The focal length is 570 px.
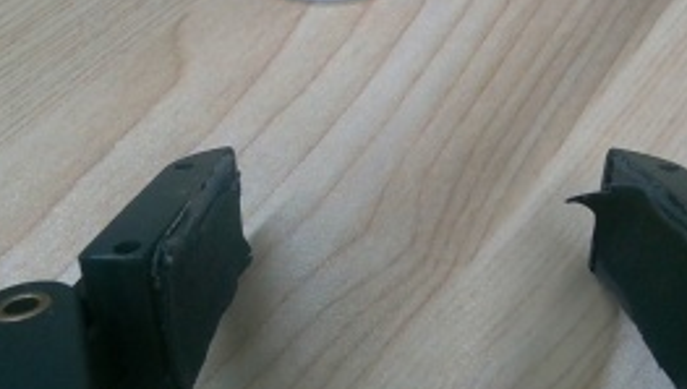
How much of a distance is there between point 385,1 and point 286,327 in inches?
3.12

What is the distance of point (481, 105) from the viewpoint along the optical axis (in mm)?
120

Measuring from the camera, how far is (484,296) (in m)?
0.101

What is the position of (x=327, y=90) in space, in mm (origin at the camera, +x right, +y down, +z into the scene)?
(-3, -23, 123)

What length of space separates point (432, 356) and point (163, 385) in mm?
46

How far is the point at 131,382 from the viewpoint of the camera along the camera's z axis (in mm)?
71

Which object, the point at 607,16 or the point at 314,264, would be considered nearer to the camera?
the point at 314,264

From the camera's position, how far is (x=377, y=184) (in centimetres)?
11.3

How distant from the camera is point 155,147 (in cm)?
11.9

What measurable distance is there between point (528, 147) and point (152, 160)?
3.02 inches

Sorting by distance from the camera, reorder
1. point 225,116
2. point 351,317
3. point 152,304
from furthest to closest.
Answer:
1. point 225,116
2. point 351,317
3. point 152,304

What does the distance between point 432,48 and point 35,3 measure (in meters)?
0.094

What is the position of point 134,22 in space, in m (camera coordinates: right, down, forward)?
(-0.048, -0.040, 0.134)

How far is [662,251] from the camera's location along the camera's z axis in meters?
0.075

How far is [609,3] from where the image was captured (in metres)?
0.131

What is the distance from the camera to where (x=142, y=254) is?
6.6cm

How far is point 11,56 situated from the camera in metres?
0.132

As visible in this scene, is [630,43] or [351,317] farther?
[630,43]

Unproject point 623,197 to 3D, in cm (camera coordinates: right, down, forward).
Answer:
(4.3, 0.0, 8.4)

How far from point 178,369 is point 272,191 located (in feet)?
0.157

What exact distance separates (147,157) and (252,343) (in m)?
0.045

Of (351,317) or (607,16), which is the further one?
(607,16)

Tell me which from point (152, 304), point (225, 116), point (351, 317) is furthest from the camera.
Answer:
point (225, 116)
